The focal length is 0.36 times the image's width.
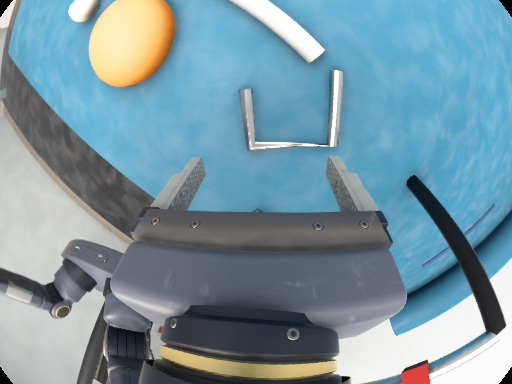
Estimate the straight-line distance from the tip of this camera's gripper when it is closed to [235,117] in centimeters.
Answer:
8.0

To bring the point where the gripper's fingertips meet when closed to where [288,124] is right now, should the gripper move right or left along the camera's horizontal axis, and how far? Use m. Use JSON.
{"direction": "right", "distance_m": 0.030}

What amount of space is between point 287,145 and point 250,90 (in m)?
0.077

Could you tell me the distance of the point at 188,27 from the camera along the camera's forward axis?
138 millimetres

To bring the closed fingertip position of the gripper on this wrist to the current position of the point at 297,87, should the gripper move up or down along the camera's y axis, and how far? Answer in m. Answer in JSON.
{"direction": "up", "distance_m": 0.089}

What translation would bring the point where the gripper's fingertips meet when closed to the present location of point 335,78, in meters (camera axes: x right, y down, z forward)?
(0.076, -0.095, -0.004)

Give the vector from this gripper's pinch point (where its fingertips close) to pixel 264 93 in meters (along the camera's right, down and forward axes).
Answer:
(0.002, -0.083, 0.022)

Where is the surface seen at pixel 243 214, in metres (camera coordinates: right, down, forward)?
(-0.005, 0.009, 0.078)

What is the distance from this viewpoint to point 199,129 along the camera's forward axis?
0.214m

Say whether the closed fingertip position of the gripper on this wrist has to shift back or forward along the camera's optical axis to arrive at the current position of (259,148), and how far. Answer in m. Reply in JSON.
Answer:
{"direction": "forward", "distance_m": 0.054}

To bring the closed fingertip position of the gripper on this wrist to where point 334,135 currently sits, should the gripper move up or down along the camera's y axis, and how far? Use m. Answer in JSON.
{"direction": "up", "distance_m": 0.042}

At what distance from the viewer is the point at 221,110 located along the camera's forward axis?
19.8 centimetres

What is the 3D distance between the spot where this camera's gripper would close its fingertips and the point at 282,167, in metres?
0.081

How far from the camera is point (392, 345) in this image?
556mm

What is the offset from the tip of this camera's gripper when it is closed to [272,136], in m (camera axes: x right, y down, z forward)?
(0.012, -0.042, 0.052)

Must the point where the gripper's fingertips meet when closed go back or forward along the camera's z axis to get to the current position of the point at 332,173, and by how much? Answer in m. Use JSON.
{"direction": "back", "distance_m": 0.021}

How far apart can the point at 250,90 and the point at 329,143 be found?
4.31 inches

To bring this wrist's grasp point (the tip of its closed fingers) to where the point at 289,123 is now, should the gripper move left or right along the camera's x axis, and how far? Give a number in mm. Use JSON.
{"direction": "right", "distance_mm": 31}

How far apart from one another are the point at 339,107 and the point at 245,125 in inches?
4.25

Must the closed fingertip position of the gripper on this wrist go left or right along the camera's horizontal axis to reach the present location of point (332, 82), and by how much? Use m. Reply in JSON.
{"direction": "right", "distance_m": 0.073}
